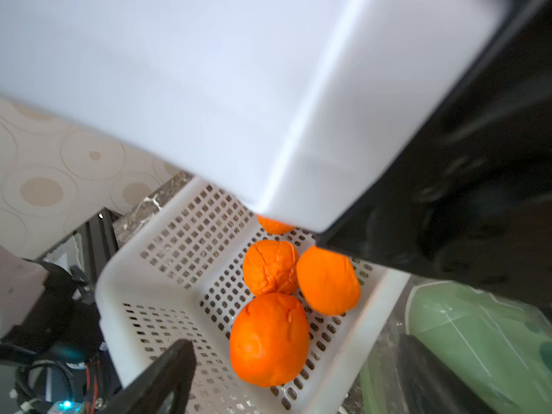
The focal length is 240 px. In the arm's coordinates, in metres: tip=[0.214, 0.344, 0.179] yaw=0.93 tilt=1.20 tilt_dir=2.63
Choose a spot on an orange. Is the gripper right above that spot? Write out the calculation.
Orange: pixel (269, 338)
Where the gripper would land: (329, 379)
Gap right in the picture ≈ -0.055 m
Gap up in the picture ≈ 0.034 m
Picture right, in the arm's axes = (cos(yaw), sin(yaw)) = (cos(0.93), sin(0.93)) = (0.598, 0.802)
Picture up, in the arm's axes = (-sin(yaw), cos(yaw)) = (-0.802, 0.598)
Move = gap right × picture right + gap up × picture up = -0.055 × (0.598, 0.802) + 0.034 × (-0.802, 0.598) = (-0.060, -0.024) m
New position = tip + move = (0.214, 0.344) + (-0.060, -0.024) = (0.154, 0.320) m
Distance to move = √((-0.060)² + (-0.024)²) = 0.065 m
Lined up (within 0.02 m)? 0.065 ≥ 0.02, so no
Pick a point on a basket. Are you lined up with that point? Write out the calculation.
Basket: pixel (131, 267)
Where the gripper would land: (329, 379)
Gap right in the picture ≈ -0.216 m
Gap up in the picture ≈ 0.105 m
Picture right, in the arm's axes = (cos(yaw), sin(yaw)) = (cos(0.93), sin(0.93)) = (0.598, 0.802)
Picture up, in the arm's axes = (-sin(yaw), cos(yaw)) = (-0.802, 0.598)
Move = gap right × picture right + gap up × picture up = -0.216 × (0.598, 0.802) + 0.105 × (-0.802, 0.598) = (-0.213, -0.110) m
New position = tip + move = (0.214, 0.344) + (-0.213, -0.110) = (0.001, 0.234) m
Distance to move = √((-0.213)² + (-0.110)²) = 0.240 m
Lined up (within 0.02 m)? 0.240 ≥ 0.02, so no
